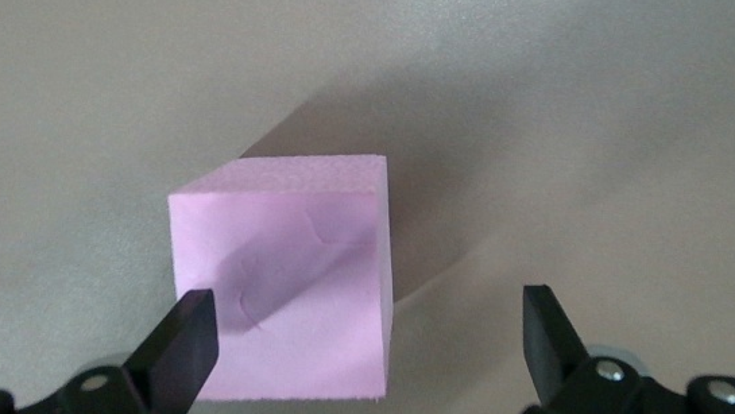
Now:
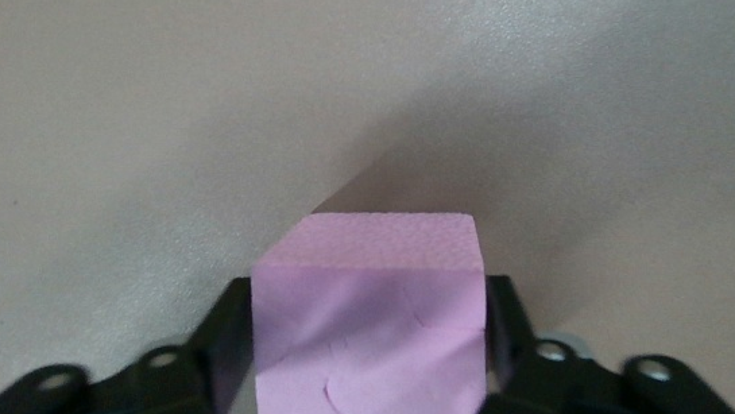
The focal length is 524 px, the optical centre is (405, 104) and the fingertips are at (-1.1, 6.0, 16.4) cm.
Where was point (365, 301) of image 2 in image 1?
[270, 220]
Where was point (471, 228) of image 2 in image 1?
[380, 165]
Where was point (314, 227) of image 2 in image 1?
[237, 167]
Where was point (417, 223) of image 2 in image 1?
[332, 162]
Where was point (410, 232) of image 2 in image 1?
[323, 168]
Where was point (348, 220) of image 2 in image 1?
[271, 162]
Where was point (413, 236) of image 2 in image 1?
[324, 171]
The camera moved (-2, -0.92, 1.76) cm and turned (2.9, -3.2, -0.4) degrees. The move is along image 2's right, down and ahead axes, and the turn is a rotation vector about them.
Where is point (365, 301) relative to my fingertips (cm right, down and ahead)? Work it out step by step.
Match in image 1: (270, 220)
Lens distortion: small
Corrected for the turn = (270, 220) rotated by (-2.9, 3.2, 0.4) degrees = (298, 246)
Shift in x = 298 - 365 = -67 px
Pixels from centre = 298 - 405 = -107 px
Depth = (focal length * move right - pixels from centre * move ahead) / shift = (524 * (-2) - (-107) * 1.76) / (-67) = (-1048 - (-188.32)) / (-67) = -859.68 / (-67) = 12.8 cm
Right of the camera = (x - centre x) * depth / focal length = (365 - 405) * 12.8 / 524 = -1.0 cm
Down from the camera = (y - centre y) * depth / focal length = (301 - 104) * 12.8 / 524 = 4.8 cm
Offset = (right, down, depth) - fingertips = (-1.0, 4.8, 12.8) - (-1.1, 6.0, 16.4) = (0.1, -1.2, -3.6) cm
Would closing now pinch that exact spot? maybe
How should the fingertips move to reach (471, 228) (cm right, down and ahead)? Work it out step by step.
Match in image 1: (380, 165)
Lens distortion: small
Corrected for the turn = (380, 165) rotated by (-2.9, 3.2, 0.4) degrees = (409, 192)
Shift in x = 409 - 471 = -62 px
Pixels from centre = 409 - 405 = 4 px
Depth = (focal length * move right - pixels from centre * move ahead) / shift = (524 * (-2) - 4 * 1.76) / (-62) = (-1048 - 7.04) / (-62) = -1055.04 / (-62) = 17.0 cm
Right of the camera = (x - centre x) * depth / focal length = (471 - 405) * 17.0 / 524 = 2.1 cm
Down from the camera = (y - centre y) * depth / focal length = (228 - 104) * 17.0 / 524 = 4.0 cm
Offset = (right, down, depth) - fingertips = (2.1, 4.0, 17.0) - (-1.1, 6.0, 16.4) = (3.2, -2.0, 0.6) cm
Would closing now pinch that exact spot? maybe
